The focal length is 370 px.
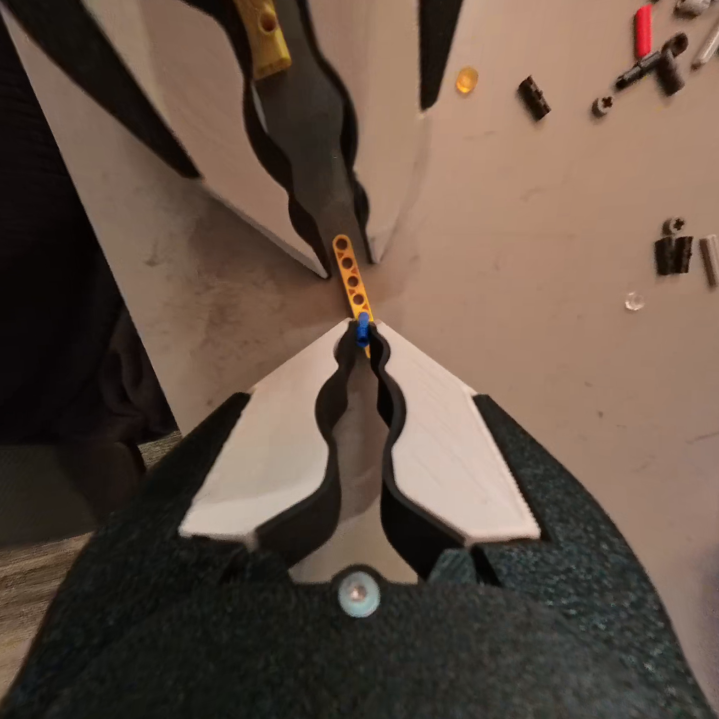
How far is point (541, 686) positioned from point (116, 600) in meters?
0.059

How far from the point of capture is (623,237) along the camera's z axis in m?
0.160

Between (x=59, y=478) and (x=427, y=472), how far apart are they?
1.062ft

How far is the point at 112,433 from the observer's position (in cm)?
28.6

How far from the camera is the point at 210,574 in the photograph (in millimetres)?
59

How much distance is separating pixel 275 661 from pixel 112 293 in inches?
10.22

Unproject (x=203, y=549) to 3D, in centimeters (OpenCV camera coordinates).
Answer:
(-2.6, 3.2, 6.2)

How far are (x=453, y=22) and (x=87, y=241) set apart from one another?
21.8cm

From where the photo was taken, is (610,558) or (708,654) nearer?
(610,558)

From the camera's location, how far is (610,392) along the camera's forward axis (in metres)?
0.177

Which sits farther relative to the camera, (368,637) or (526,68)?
(526,68)

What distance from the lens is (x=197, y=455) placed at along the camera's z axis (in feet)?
0.259

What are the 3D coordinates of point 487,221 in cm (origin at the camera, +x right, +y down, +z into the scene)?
(5.6, -6.0, 15.9)

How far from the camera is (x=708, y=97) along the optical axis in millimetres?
147

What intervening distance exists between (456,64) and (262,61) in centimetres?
7.5

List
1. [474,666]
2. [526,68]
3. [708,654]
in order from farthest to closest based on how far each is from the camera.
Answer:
[708,654] → [526,68] → [474,666]

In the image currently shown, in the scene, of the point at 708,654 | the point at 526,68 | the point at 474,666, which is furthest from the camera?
the point at 708,654

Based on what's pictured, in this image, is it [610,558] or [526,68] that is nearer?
[610,558]

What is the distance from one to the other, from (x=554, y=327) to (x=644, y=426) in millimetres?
72

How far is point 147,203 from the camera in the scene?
0.158m

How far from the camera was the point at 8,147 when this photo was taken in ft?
0.564

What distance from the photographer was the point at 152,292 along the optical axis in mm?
167

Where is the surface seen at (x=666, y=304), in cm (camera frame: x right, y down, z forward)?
(14.2, -2.5, 16.7)
